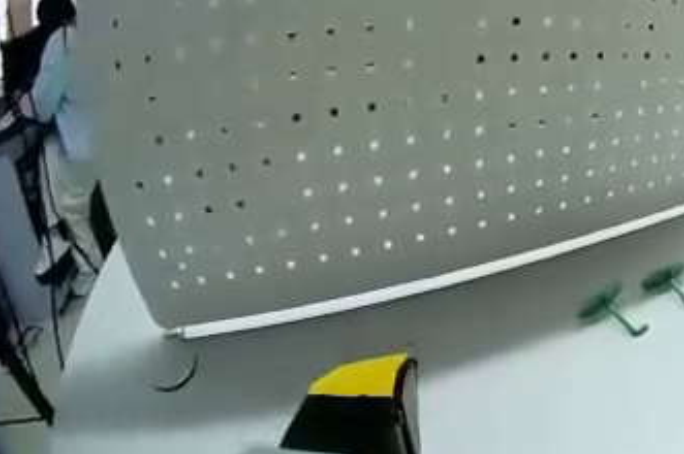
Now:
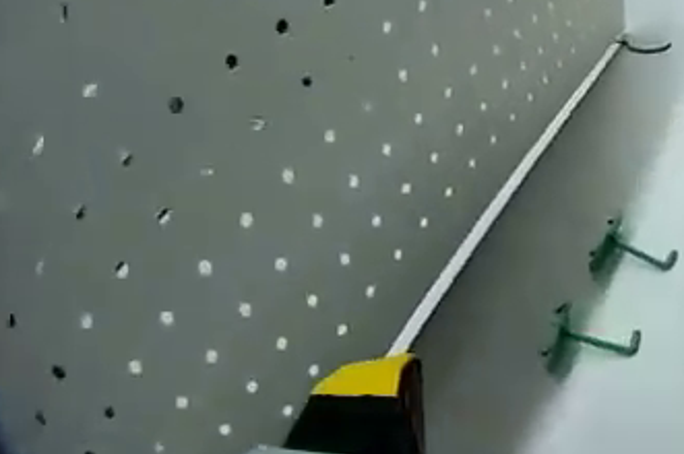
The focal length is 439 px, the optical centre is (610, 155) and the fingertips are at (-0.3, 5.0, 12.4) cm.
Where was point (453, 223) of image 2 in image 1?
[557, 226]
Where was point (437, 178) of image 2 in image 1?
[561, 191]
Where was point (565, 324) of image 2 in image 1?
[608, 300]
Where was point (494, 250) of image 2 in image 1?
[582, 256]
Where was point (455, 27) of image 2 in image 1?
[618, 110]
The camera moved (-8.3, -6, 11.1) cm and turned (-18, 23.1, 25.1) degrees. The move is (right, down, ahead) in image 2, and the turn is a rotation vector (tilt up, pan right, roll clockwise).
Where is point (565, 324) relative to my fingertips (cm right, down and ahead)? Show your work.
In image 1: (608, 300)
Lens distortion: small
Corrected for the turn = (608, 300) rotated by (18, -23.1, -25.1) degrees = (465, 190)
Shift in y = 190 − 324 = -134 px
Pixels from centre = 190 − 155 = 35 px
Depth = (focal length × move down − pixels from centre × move ahead) ÷ shift = (439 × (-6) − 35 × 11.1) ÷ (-134) = (-2634 − 388.5) ÷ (-134) = -3022.5 ÷ (-134) = 22.6 cm
Right of the camera ≈ -2.5 cm
Down from the camera ≈ 9.2 cm
Offset = (right, down, depth) − fingertips = (-2.5, 9.2, 22.6) − (-0.3, 5.0, 12.4) = (-2.2, 4.2, 10.2) cm
Is that point where the fingertips would close? no
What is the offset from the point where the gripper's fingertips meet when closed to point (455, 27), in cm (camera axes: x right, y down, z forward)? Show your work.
In image 1: (618, 110)
Lens distortion: too large to triangulate
Depth ≈ 22.4 cm
Right of the camera ≈ -8.6 cm
Down from the camera ≈ -7.1 cm
Offset = (right, down, depth) − fingertips = (-8.6, -7.1, 22.4) − (-0.3, 5.0, 12.4) = (-8.3, -12.1, 10.0) cm
Is that point where the fingertips would close? no
